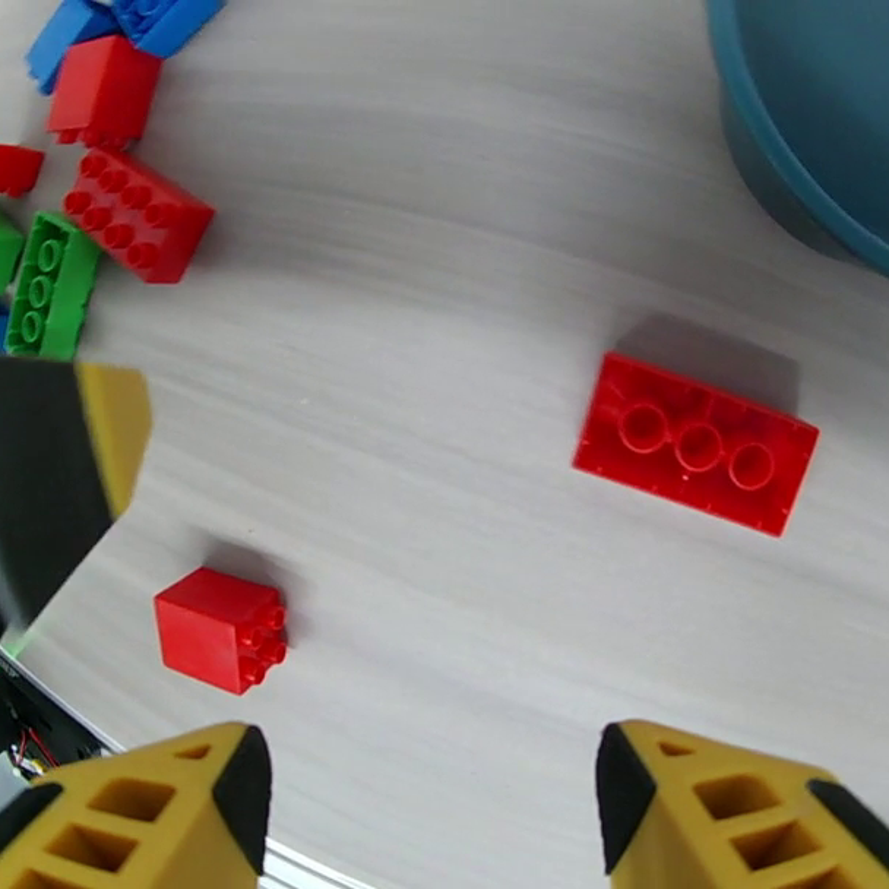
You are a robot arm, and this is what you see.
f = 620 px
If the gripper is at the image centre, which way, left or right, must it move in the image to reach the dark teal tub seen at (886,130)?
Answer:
Right
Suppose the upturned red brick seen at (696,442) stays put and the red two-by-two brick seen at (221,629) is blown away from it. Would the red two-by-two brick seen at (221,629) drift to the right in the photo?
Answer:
No
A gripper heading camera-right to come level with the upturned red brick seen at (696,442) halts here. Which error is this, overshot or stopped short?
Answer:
Stopped short
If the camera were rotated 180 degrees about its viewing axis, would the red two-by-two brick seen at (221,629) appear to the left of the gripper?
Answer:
No
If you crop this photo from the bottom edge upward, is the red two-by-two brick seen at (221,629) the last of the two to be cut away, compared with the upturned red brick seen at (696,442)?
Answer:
No
